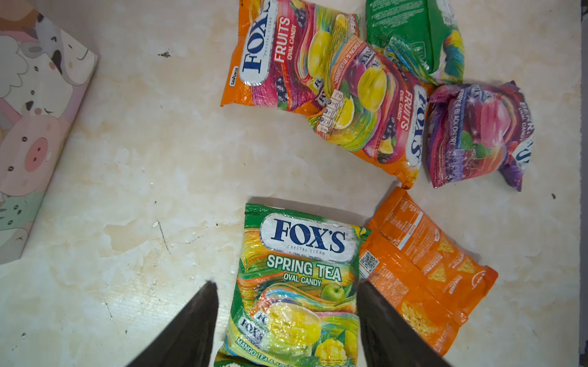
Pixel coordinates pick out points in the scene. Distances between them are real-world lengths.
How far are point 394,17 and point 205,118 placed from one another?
25.2 cm

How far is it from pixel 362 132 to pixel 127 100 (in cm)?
25.7

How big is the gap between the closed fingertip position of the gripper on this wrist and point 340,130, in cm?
15.3

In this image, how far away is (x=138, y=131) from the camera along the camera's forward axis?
22.7 cm

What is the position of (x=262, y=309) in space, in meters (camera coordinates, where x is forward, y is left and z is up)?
(0.190, 0.022, -0.114)

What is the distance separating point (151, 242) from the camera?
0.21 m

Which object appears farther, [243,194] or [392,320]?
[243,194]

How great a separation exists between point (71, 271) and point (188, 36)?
26.6 cm

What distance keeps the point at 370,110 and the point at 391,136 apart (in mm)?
35

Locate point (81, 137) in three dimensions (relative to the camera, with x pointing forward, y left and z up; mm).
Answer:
(219, 219, 38)

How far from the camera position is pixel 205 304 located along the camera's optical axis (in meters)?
0.08

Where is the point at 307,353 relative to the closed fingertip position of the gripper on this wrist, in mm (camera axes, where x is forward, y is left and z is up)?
(94, -19, -101)

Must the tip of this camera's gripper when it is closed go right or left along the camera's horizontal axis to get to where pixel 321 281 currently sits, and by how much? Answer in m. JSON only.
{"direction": "right", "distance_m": 0.033}

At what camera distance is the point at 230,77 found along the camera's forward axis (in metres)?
0.23

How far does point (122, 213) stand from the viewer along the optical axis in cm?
21.5

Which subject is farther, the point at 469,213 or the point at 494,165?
the point at 469,213

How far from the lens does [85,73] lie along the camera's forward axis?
21.5 centimetres

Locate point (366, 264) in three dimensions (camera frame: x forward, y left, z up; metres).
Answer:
(0.228, -0.088, -0.091)

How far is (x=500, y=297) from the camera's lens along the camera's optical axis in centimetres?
25.4

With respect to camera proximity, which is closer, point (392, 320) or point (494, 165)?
point (392, 320)

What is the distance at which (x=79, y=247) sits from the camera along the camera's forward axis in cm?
20.7

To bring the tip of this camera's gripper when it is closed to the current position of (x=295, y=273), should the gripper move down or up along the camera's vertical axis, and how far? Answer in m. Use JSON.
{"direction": "down", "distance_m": 0.036}

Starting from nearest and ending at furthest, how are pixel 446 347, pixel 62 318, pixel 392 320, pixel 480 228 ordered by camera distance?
pixel 392 320 < pixel 62 318 < pixel 446 347 < pixel 480 228

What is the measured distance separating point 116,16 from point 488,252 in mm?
523

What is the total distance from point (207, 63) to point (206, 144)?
3.63 inches

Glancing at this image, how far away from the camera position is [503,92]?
238 millimetres

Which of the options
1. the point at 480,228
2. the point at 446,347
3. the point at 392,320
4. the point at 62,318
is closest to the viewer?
the point at 392,320
